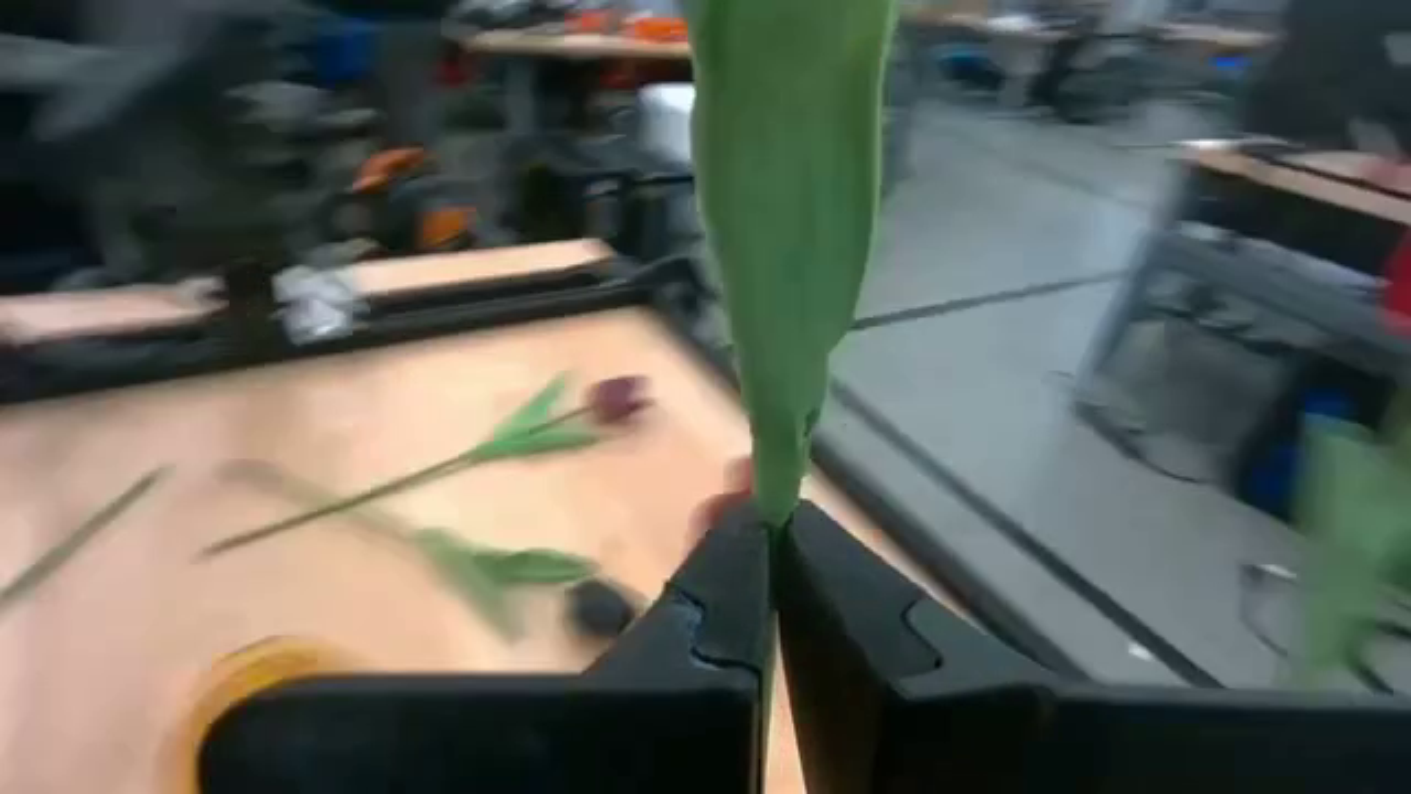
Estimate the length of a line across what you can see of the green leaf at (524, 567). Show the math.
Real span ≈ 7.3 cm
Edges: (481, 567), (596, 567)
Span in pixels = 596 − 481 = 115 px
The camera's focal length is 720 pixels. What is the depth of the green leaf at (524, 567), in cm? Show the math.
Distance = focal length × real span ÷ span in pixels = 720 × 7.3 ÷ 115 = 45.7 cm
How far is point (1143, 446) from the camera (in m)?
2.27
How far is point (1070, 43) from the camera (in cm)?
523.7
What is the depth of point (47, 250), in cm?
214.7
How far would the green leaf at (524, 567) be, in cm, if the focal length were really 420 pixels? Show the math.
Distance = focal length × real span ÷ span in pixels = 420 × 7.3 ÷ 115 = 26.7 cm
